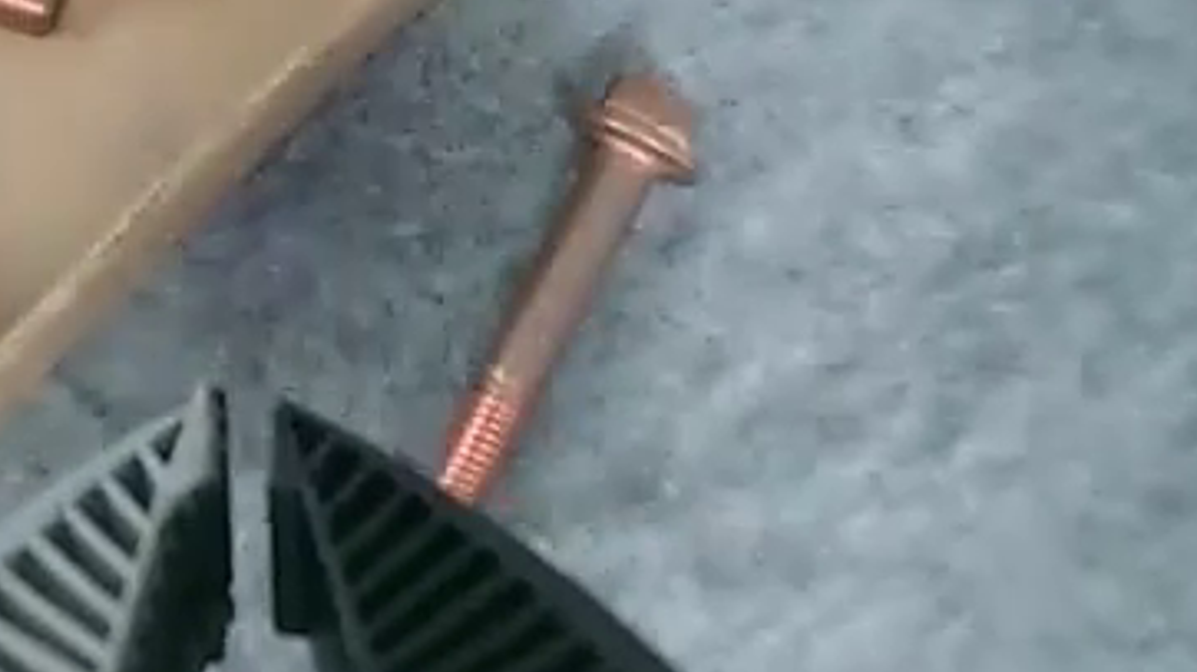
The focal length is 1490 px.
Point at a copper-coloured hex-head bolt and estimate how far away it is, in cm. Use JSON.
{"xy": [639, 124], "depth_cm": 20.9}
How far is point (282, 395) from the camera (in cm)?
21.2
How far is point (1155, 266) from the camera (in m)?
0.21
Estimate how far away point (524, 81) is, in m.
0.22
